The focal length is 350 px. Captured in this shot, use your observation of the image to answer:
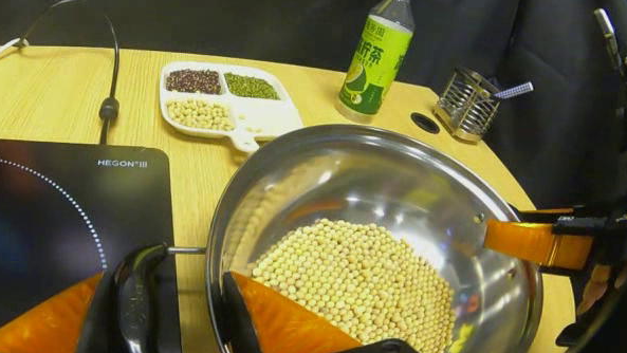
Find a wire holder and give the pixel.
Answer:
(467,103)

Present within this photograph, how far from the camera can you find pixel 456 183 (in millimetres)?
276

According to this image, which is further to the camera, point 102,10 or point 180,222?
point 102,10

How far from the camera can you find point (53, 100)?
0.261 meters

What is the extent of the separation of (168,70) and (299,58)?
0.329 meters

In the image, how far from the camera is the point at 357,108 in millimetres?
429

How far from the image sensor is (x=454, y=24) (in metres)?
0.624

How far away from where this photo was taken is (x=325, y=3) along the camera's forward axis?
0.564 metres

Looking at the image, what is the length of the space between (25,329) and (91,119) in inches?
10.19

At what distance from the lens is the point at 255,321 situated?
0.110m

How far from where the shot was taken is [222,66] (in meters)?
0.400

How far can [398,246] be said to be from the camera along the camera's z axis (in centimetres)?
26.8

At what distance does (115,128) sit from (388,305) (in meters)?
0.286

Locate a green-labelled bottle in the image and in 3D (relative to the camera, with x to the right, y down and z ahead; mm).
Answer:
(379, 55), at (87, -153, 376)

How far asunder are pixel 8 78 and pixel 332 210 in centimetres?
39.3

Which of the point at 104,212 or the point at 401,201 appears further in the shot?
the point at 401,201

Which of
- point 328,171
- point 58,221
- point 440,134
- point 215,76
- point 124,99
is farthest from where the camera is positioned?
point 440,134

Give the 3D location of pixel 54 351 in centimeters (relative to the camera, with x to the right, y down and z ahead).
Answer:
(-6.7, 6.4, 6.6)

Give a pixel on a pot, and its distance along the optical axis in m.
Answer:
(381,208), 0.280 m

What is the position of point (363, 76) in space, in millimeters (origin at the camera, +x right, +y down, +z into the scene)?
(68, -133, 402)
